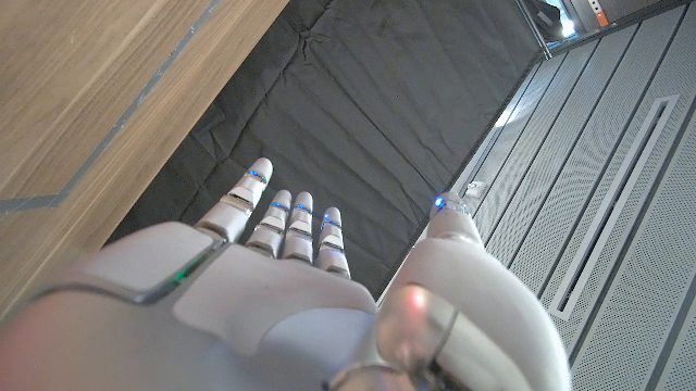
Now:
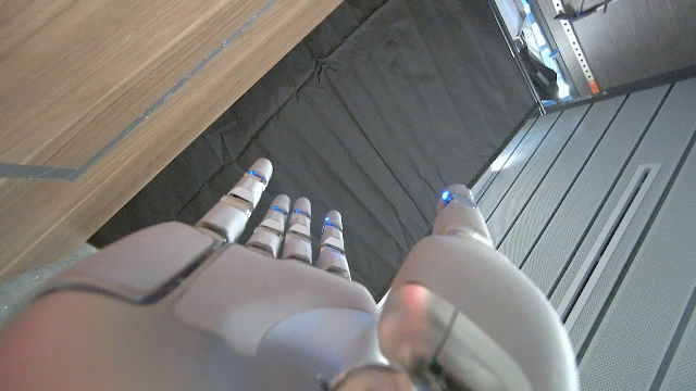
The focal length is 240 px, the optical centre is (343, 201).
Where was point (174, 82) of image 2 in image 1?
[143, 82]
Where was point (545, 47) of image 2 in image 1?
out of view
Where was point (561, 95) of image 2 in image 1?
[566, 33]
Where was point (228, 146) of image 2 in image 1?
[220, 141]
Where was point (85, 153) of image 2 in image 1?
[62, 176]
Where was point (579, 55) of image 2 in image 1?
out of view
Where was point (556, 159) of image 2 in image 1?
[563, 104]
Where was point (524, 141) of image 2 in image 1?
[529, 90]
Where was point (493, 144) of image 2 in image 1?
[496, 99]
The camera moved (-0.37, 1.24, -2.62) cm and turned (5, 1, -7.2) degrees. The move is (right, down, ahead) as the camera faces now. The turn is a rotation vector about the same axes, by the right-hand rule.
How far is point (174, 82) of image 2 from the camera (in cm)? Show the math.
Same point in image 1: (143, 82)
Lens distortion: small, but non-square pixels can throw off triangulation
Depth ≈ 35.3 cm
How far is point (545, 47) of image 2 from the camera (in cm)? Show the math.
Same point in image 1: out of view, so can't triangulate
Depth ≈ 195.9 cm
